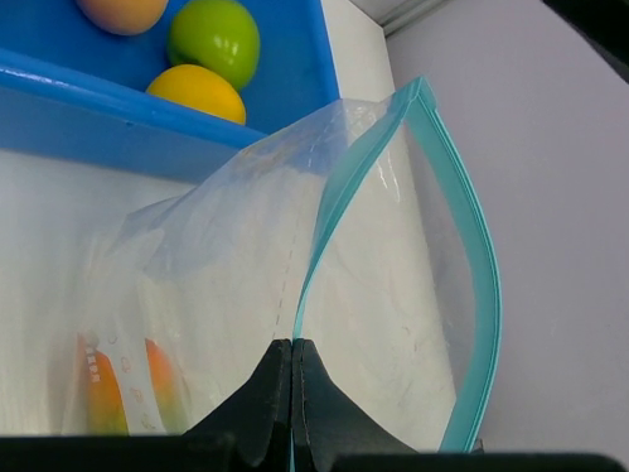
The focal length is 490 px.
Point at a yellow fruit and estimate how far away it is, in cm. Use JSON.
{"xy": [190, 86], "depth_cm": 36.2}
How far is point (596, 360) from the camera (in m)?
0.654
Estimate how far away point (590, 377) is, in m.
0.659
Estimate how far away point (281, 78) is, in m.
0.430
